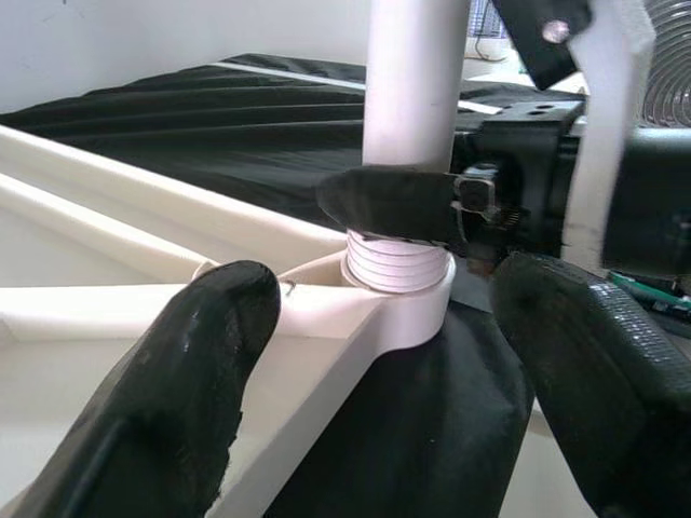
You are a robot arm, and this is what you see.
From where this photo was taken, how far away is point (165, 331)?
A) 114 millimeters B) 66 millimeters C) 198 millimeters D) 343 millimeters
B
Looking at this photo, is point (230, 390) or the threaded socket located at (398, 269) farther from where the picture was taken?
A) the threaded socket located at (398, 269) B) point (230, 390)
A
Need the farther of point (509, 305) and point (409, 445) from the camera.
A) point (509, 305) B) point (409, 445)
B
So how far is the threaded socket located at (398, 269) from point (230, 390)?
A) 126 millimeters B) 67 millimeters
A
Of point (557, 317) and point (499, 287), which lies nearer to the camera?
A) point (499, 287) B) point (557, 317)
B
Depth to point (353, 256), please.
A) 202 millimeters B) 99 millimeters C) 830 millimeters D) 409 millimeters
A
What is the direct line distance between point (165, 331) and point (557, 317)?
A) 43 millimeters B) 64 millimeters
B
